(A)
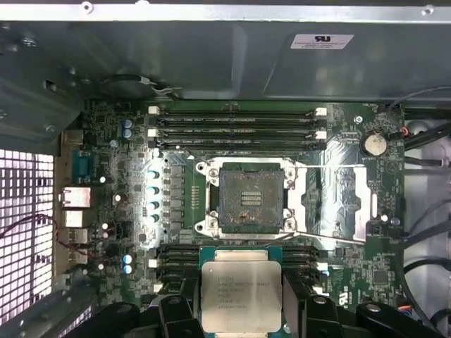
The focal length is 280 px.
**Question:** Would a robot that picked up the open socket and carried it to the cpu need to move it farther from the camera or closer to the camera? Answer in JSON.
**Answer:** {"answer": "closer"}

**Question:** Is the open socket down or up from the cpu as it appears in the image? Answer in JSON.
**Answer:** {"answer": "up"}

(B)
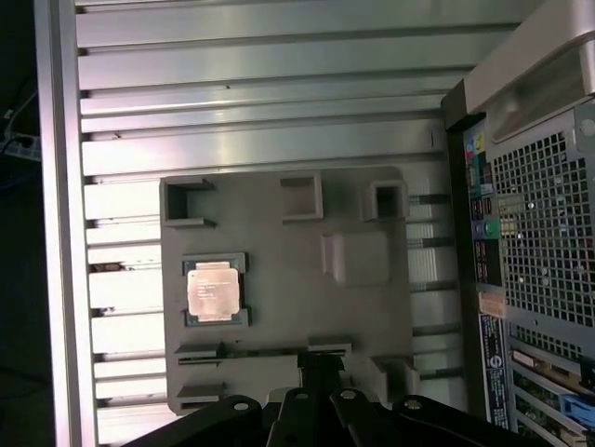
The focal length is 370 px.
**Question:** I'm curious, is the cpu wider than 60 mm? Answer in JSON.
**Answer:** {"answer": false}

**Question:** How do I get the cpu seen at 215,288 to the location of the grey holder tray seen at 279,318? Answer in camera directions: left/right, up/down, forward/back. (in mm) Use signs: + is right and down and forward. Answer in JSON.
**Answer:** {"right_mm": 53, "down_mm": 28, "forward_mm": 15}

